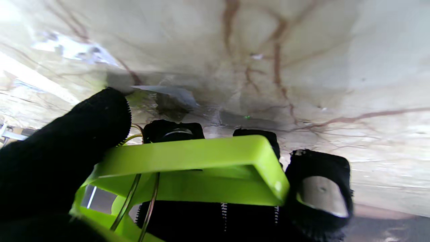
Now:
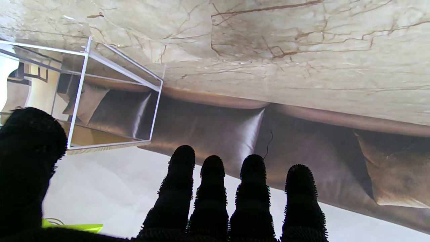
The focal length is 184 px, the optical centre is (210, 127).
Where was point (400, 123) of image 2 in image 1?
hidden
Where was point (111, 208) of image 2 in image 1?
out of view
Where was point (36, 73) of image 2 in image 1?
out of view
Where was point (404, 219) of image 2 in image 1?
out of view
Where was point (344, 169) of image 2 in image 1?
out of view
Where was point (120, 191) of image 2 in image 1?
out of view
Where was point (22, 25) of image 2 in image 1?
out of view
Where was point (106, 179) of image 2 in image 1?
out of view
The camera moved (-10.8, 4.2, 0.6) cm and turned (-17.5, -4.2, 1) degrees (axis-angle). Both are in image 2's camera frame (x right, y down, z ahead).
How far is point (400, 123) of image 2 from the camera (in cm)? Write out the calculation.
In image 1: hidden, so can't triangulate
Estimated depth ~ 39.5 cm
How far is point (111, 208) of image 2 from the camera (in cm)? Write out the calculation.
In image 1: out of view, so can't triangulate
Estimated depth ~ 59.6 cm
